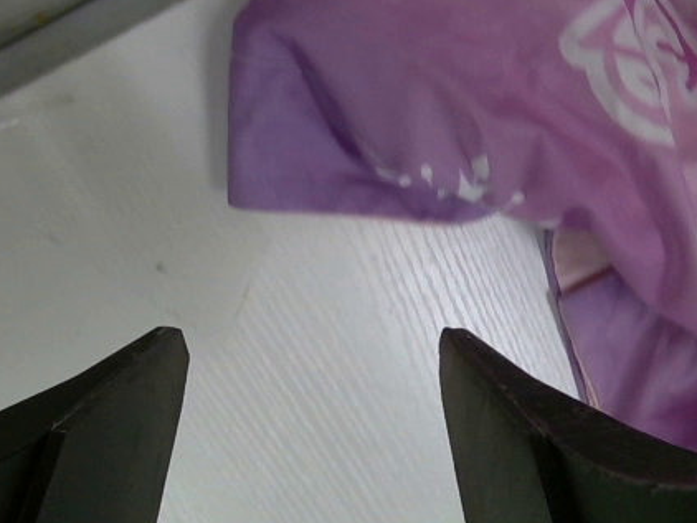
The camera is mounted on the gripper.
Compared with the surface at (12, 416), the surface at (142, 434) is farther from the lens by 3 centimeters.
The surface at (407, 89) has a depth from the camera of 20 centimeters.
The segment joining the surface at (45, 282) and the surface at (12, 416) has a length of 14 centimeters.
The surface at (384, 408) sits 25 centimeters from the camera.
